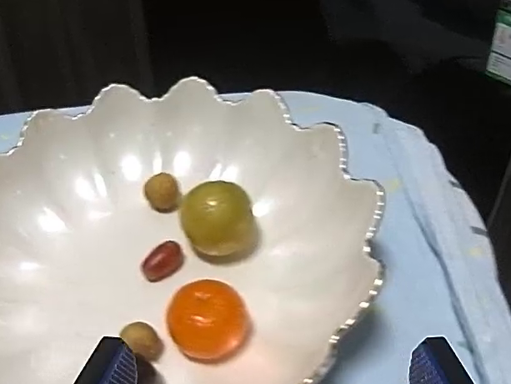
Prompt: Which side of the image should the white scalloped bowl at (32, 265) move toward to become horizontally centred?
Response: right

Prompt: Would a person carrying the red grape over to the white scalloped bowl at (32, 265) have to move it toward the right or the left side of the photo?
Response: left

Prompt: Moving the green fruit at (217, 219) horizontally to reach the white scalloped bowl at (32, 265): right or left?
Response: left

Prompt: Is the green fruit at (217, 219) narrow enough to be grasped by fingers that can open only to 10cm? Write 1 for yes and 0 for no.
Response: 1

